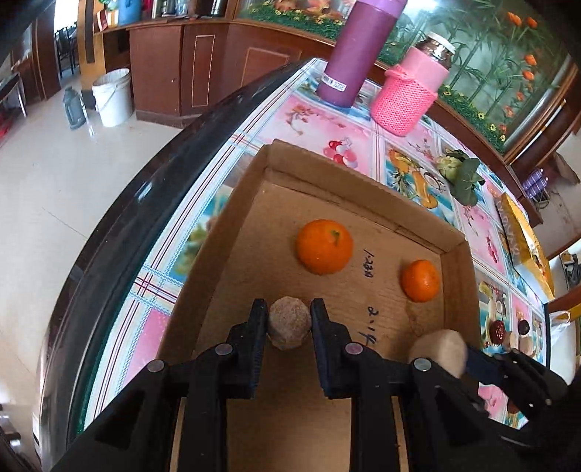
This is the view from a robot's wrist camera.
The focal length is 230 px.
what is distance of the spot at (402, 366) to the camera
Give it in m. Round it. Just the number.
0.07
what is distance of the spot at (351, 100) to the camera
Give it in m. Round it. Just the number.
0.30
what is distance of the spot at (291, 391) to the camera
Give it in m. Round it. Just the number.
0.11
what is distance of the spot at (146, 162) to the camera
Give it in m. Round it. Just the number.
1.04
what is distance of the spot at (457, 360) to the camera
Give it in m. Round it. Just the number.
0.09
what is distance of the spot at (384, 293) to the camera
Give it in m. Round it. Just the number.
0.16
